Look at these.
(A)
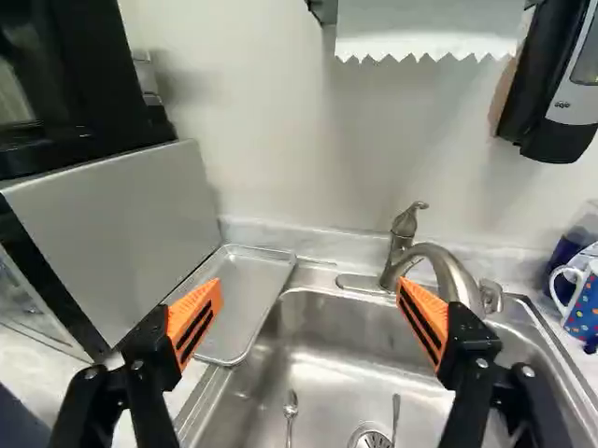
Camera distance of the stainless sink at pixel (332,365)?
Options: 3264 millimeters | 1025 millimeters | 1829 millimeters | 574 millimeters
574 millimeters
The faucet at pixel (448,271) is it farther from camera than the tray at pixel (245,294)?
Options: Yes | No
No
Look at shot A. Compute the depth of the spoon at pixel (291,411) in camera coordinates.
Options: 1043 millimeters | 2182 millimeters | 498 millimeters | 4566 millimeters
498 millimeters
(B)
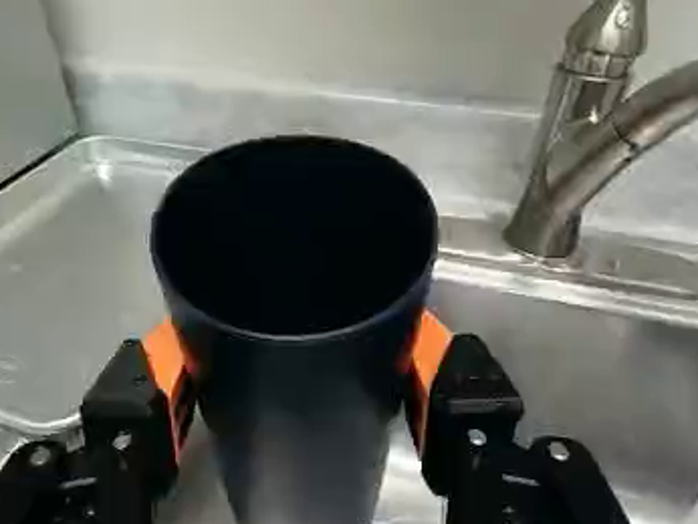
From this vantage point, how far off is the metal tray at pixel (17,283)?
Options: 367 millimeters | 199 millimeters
367 millimeters
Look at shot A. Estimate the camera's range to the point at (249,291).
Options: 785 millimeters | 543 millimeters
543 millimeters
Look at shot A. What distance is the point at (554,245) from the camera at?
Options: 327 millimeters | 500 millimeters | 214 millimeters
500 millimeters
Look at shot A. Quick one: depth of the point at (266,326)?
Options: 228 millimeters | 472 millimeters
472 millimeters
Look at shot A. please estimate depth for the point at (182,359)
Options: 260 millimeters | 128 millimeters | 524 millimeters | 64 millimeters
128 millimeters
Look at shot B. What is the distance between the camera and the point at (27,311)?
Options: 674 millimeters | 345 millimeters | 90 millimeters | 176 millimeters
345 millimeters
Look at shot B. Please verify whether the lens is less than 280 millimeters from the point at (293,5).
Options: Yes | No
No
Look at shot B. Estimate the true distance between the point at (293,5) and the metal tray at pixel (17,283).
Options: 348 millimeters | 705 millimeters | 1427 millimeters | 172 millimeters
348 millimeters
